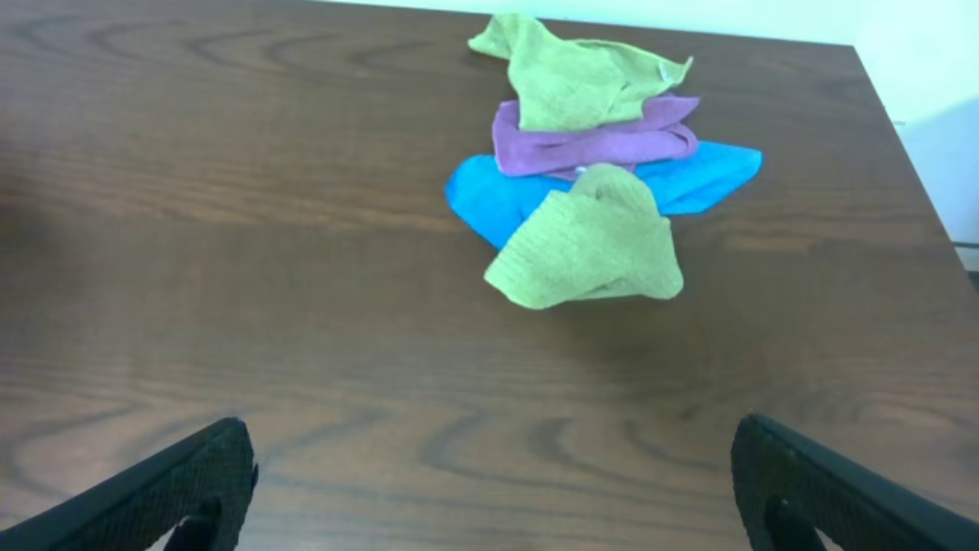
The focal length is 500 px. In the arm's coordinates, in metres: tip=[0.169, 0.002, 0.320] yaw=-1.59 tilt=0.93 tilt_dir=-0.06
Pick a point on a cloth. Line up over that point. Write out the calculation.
Cloth: at (589, 250)
Spot straight below the gripper: (457, 523)
Offset right in the picture: about 0.100 m
Offset up in the picture: about 0.200 m
Picture right, in the arm's axes = (cos(yaw), sin(yaw)) = (cos(-1.59), sin(-1.59)) = (-0.019, -1.000)
Picture up, in the arm's axes = (-sin(yaw), cos(yaw)) = (1.000, -0.019)
Move = offset right * picture right + offset up * picture up = 0.100 * (-0.019, -1.000) + 0.200 * (1.000, -0.019) = (0.198, -0.104) m
Target = tip + move = (0.169, 0.002) + (0.198, -0.104) = (0.367, -0.102) m
Length of the move = sqrt(0.198^2 + (-0.104)^2) = 0.224 m
Already lined up (within 0.02 m)? 0.224 >= 0.02, so no
